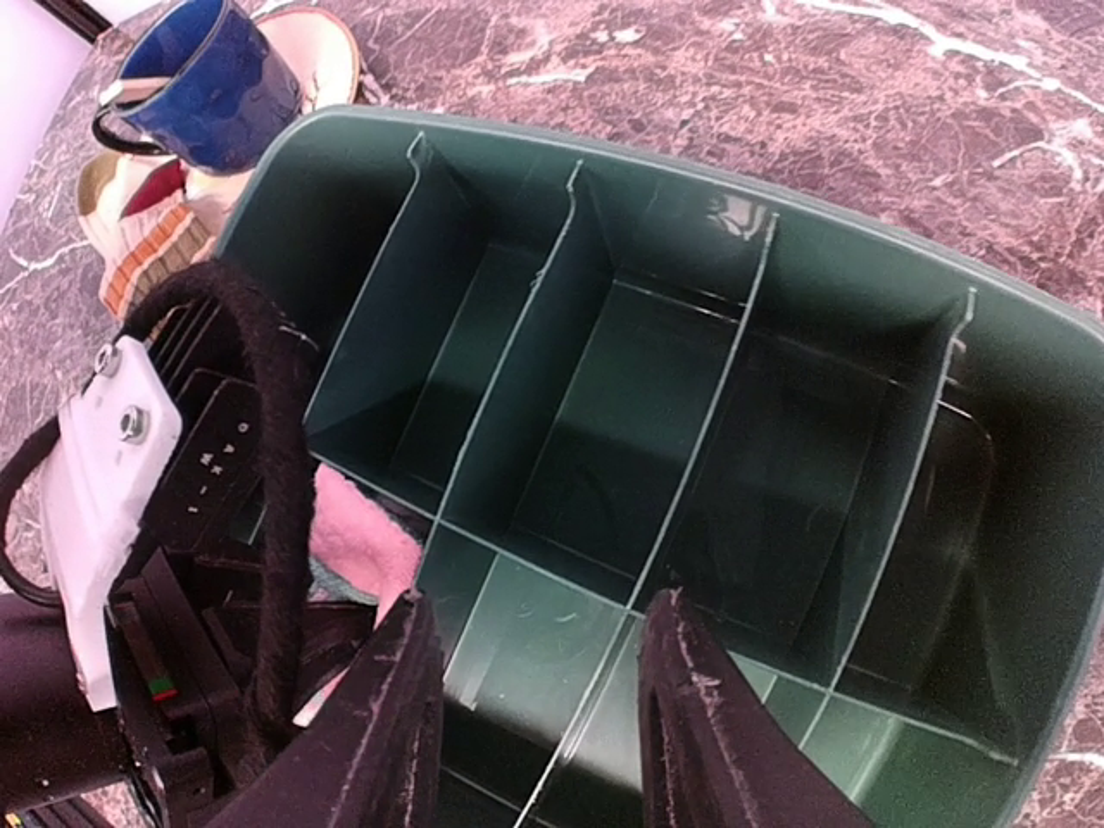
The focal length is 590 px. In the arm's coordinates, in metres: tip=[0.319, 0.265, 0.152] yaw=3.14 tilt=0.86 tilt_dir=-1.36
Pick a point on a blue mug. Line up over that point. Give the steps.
Blue mug: at (228, 99)
Spot straight below the gripper: (630, 580)
Gap right in the picture ≈ -0.187 m
Gap up in the picture ≈ 0.230 m
Picture right, in the arm's axes = (cos(yaw), sin(yaw)) = (cos(3.14), sin(3.14)) = (-1.000, 0.002)
Picture up, in the arm's axes = (-sin(yaw), cos(yaw)) = (-0.002, -1.000)
Move = gap right · picture right + gap up · picture up = -0.187 · (-1.000, 0.002) + 0.230 · (-0.002, -1.000) = (0.187, -0.230) m
Target = tip + move = (0.319, 0.265) + (0.187, -0.230) = (0.506, 0.035) m
Length of the move = √(0.187² + (-0.230)²) = 0.296 m
Lined up to begin with (within 0.02 m)? 0.296 ≥ 0.02, so no
